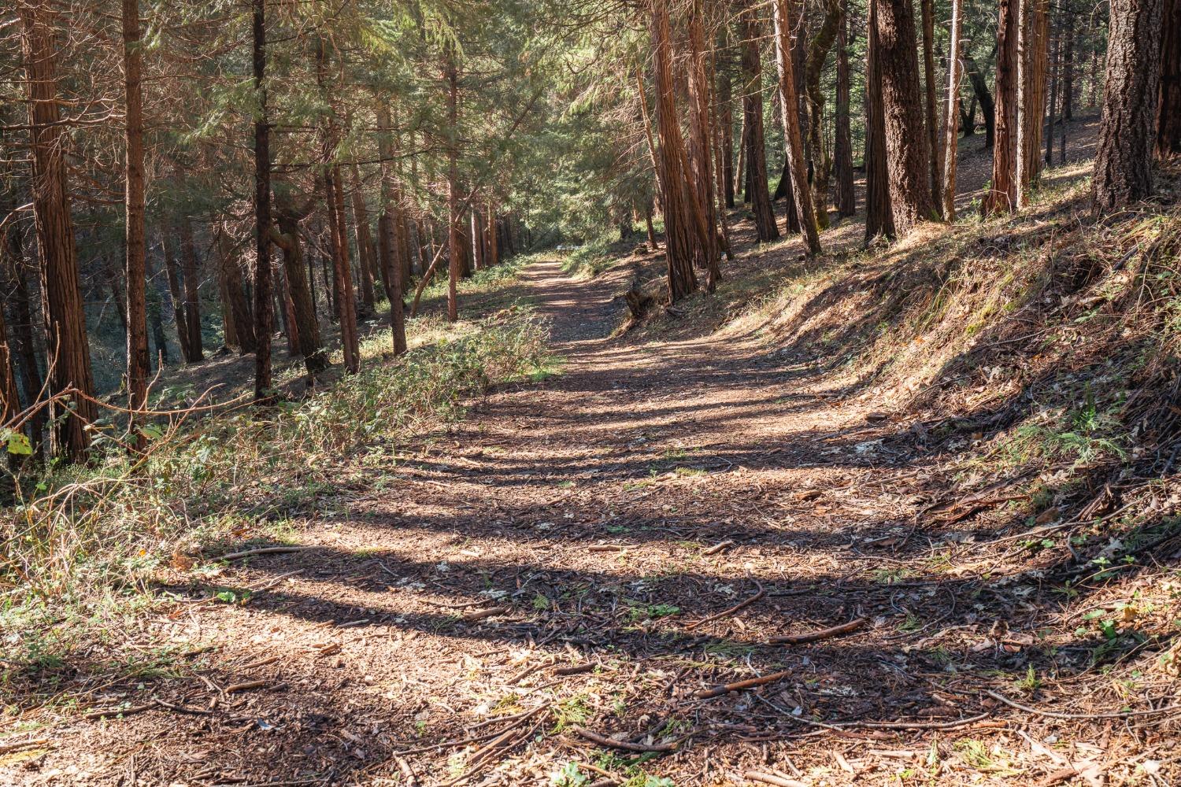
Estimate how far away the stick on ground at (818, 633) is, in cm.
288.9
